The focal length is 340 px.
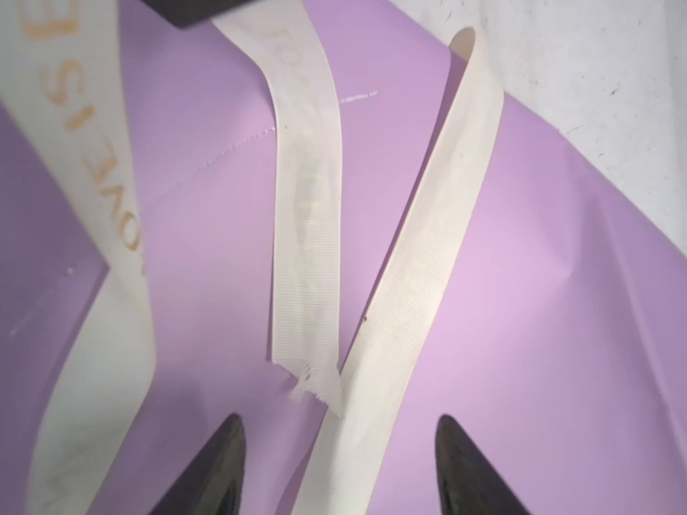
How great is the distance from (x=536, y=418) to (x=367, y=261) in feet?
0.338

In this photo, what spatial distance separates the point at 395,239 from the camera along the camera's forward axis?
13.5 centimetres

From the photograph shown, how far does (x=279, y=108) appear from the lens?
11.7 centimetres

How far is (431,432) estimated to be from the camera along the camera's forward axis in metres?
0.149

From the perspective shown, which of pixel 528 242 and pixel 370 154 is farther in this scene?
pixel 528 242

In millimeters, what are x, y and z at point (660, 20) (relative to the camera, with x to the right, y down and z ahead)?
(182, -127, 189)

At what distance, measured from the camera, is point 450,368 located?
0.482ft

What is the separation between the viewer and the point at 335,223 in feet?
0.418

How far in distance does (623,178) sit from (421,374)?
15.8cm

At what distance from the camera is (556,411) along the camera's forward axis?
0.155 metres

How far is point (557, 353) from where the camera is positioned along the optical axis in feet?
0.516

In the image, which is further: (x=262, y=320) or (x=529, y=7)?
(x=529, y=7)

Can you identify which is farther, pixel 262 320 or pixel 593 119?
pixel 593 119

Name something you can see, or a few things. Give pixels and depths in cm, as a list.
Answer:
- ribbon (434, 219): 13.8 cm

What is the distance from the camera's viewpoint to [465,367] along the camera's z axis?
0.485ft

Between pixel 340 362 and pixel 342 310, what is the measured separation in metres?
0.020

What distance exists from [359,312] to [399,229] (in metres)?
0.035

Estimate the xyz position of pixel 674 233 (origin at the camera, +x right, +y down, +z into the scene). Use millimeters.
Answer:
(190, -13, 194)
